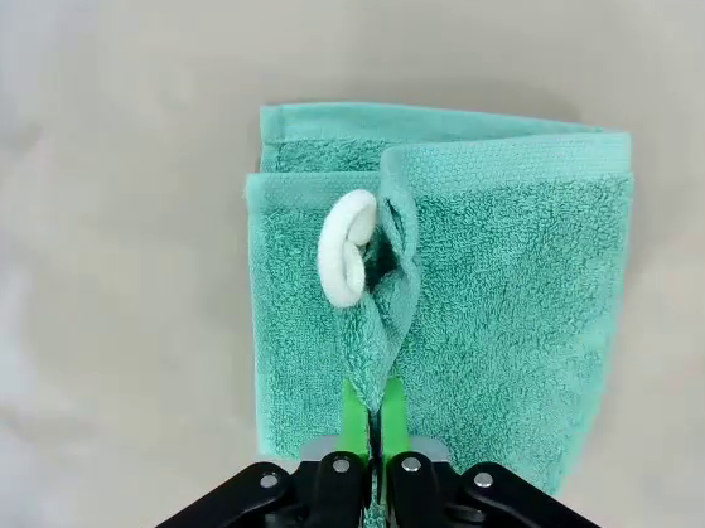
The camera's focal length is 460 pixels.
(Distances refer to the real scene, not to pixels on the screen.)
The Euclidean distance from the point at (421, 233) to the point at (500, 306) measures five centimetres.
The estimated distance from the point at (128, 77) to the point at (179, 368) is sixteen centimetres.
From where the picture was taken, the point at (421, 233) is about eighteen centimetres away.
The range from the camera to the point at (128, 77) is twenty centimetres.
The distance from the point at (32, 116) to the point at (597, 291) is thirty centimetres.
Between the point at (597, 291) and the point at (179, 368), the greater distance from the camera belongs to the point at (179, 368).
